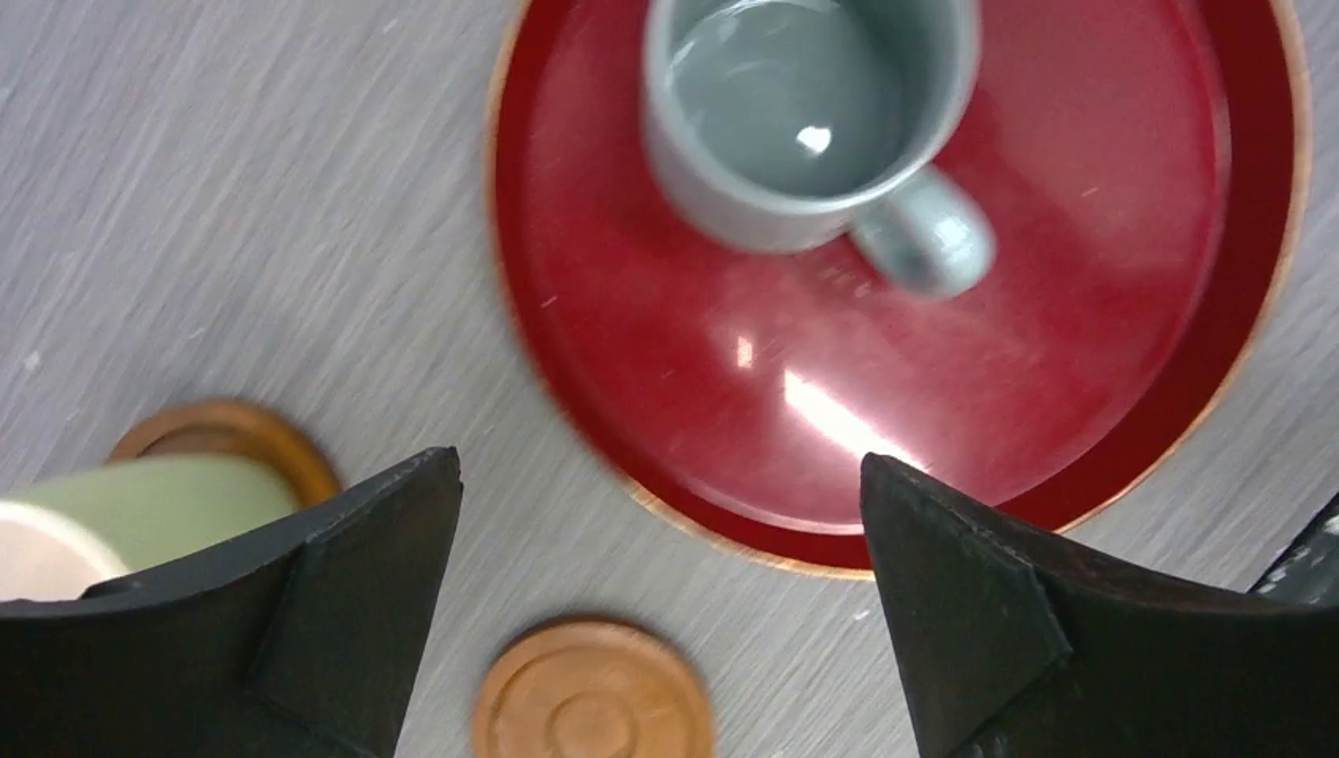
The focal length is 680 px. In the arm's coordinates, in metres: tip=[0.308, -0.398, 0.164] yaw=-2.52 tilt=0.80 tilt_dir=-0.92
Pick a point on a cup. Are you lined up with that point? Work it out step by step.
Cup: at (806, 93)
Going straight down, the gripper lands at: (672, 401)
Gap right in the image ≈ 0.053 m
Gap up in the image ≈ 0.124 m
Image right, in the arm's axes = (cos(yaw), sin(yaw)) = (cos(-2.52), sin(-2.52)) = (-0.813, -0.582)
Image up, in the arm's axes = (-sin(yaw), cos(yaw)) = (0.582, -0.813)
Move = gap right × image right + gap up × image up = 0.053 × (-0.813, -0.582) + 0.124 × (0.582, -0.813) = (0.029, -0.132) m
New position = tip + move = (0.308, -0.398) + (0.029, -0.132) = (0.337, -0.530) m
Length of the move = √(0.029² + (-0.132)²) = 0.135 m
Lined up (within 0.02 m)? 0.135 ≥ 0.02, so no
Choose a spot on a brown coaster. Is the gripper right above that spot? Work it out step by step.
Brown coaster: at (592, 694)
Going straight down, the gripper lands at: (672, 401)
Gap right in the image ≈ -0.036 m
Gap up in the image ≈ -0.131 m
Image right, in the arm's axes = (cos(yaw), sin(yaw)) = (cos(-2.52), sin(-2.52)) = (-0.813, -0.582)
Image up, in the arm's axes = (-sin(yaw), cos(yaw)) = (0.582, -0.813)
Move = gap right × image right + gap up × image up = -0.036 × (-0.813, -0.582) + (-0.131) × (0.582, -0.813) = (-0.047, 0.127) m
New position = tip + move = (0.308, -0.398) + (-0.047, 0.127) = (0.261, -0.271) m
Length of the move = √((-0.047)² + 0.127²) = 0.135 m
Lined up (within 0.02 m)? 0.135 ≥ 0.02, so no
